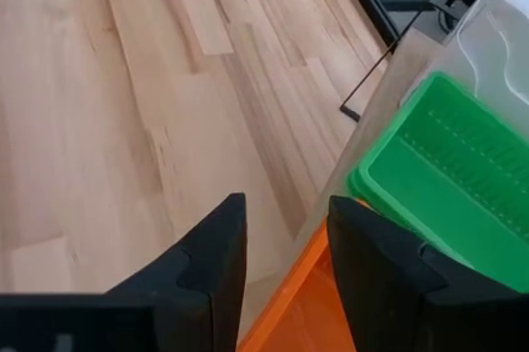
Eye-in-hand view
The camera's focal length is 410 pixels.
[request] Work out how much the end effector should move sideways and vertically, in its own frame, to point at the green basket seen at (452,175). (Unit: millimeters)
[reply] right: 129mm, down: 68mm
